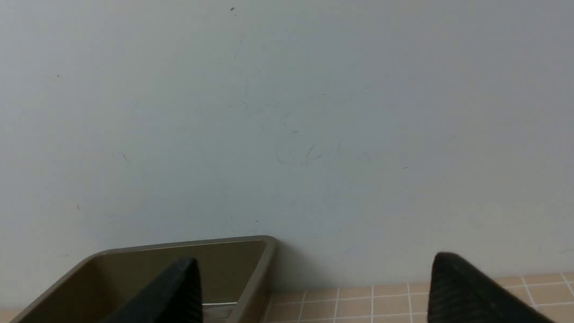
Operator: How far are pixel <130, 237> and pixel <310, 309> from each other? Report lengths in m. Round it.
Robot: roughly 0.29 metres
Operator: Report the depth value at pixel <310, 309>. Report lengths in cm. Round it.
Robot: I'd say 66 centimetres.
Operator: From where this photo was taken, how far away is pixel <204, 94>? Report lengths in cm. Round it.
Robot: Depth: 64 centimetres.
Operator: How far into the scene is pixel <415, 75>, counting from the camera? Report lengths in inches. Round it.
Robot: Close to 23 inches.
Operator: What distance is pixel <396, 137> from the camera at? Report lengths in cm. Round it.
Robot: 61 centimetres.
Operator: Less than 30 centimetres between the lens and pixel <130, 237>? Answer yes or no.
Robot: no
